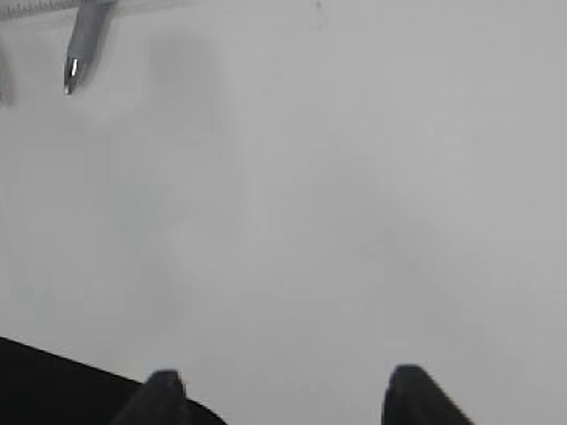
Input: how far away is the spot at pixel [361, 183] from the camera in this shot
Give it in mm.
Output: 351 millimetres
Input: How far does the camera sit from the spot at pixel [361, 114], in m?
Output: 0.352 metres
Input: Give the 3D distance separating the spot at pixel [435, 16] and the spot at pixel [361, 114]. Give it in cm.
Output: 5.5 centimetres
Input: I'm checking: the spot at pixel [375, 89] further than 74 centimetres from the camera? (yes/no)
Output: no
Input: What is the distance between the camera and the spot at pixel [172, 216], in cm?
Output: 35.8 centimetres
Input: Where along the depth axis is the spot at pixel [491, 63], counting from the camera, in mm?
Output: 347 millimetres
